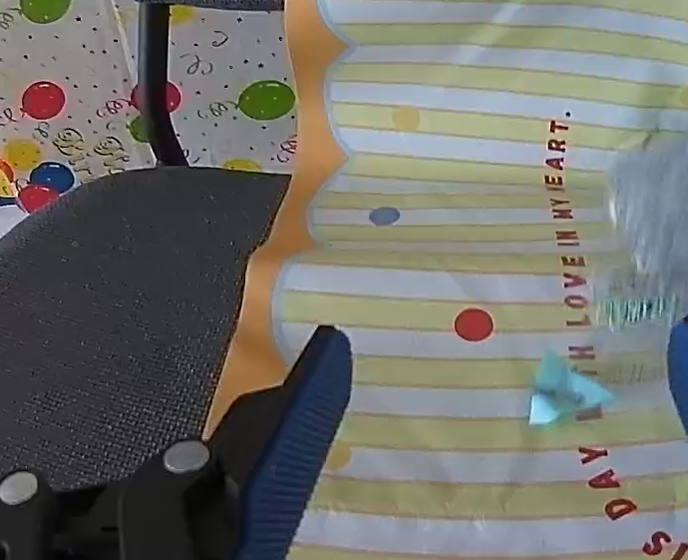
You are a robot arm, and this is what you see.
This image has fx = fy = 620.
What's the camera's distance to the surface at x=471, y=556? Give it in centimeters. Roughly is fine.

That's 17 centimeters.

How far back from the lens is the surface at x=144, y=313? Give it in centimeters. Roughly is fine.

26 centimeters.

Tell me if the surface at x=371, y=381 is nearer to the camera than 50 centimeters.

yes

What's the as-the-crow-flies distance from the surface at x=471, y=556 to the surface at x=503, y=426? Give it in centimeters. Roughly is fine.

About 5 centimeters apart.

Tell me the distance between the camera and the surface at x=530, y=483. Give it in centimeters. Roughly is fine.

19 centimeters or so.

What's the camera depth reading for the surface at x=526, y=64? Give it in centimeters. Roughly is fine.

The surface at x=526, y=64 sits about 27 centimeters away.

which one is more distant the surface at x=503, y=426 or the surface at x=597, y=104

The surface at x=597, y=104 sits farther back.

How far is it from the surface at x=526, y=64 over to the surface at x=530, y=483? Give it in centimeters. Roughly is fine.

Just about 19 centimeters.

